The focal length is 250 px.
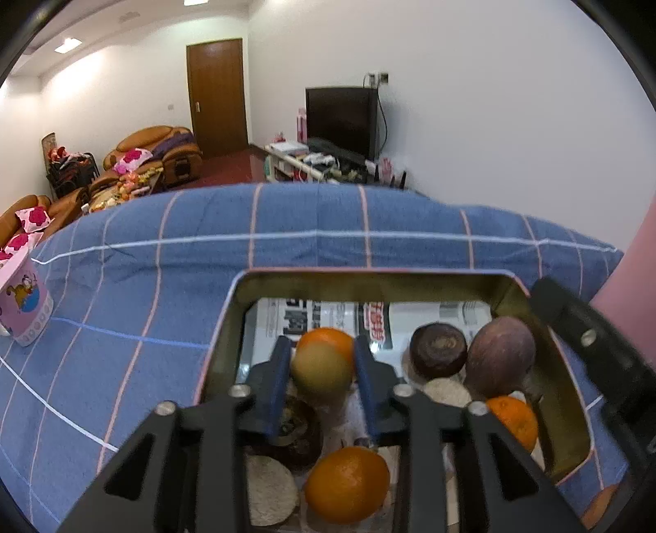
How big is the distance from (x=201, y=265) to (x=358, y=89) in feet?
4.73

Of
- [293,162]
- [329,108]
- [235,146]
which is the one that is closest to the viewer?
[329,108]

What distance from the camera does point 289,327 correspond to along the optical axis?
167 millimetres

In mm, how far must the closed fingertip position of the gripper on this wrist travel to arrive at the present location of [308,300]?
49

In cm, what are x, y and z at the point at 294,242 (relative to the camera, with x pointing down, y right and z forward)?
(-2.8, -1.9, 18.7)

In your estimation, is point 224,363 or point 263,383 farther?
point 224,363

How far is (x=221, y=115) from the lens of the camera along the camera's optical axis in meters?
3.11

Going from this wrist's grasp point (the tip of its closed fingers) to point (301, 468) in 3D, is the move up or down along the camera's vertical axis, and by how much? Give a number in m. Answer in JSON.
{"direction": "down", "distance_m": 0.057}

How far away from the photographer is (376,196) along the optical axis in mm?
197

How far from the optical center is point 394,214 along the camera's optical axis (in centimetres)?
19.0

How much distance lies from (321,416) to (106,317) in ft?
0.68

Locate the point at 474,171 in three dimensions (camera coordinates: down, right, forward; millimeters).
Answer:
(-489, 691, 899)

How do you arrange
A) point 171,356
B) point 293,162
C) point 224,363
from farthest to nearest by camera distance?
1. point 293,162
2. point 171,356
3. point 224,363

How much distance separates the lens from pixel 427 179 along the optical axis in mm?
1159

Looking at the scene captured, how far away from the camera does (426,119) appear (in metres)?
1.00

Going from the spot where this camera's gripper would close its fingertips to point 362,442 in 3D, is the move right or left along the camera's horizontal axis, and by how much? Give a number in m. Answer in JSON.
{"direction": "right", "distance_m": 0.023}

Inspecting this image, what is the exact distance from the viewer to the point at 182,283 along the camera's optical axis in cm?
18.7

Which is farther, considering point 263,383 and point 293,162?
point 293,162

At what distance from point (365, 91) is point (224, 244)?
4.533ft

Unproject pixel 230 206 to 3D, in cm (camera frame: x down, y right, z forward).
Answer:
(-6.3, -7.7, 19.6)

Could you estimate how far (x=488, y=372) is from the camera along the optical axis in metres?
0.11

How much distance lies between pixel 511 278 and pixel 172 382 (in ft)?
0.82

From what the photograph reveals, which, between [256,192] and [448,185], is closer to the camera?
[256,192]

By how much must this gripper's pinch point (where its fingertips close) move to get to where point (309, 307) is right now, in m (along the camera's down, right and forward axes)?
(-0.016, -0.008, 0.043)

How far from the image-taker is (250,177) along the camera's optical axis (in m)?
2.69

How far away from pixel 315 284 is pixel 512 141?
1.08 metres

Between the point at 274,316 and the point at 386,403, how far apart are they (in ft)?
0.36
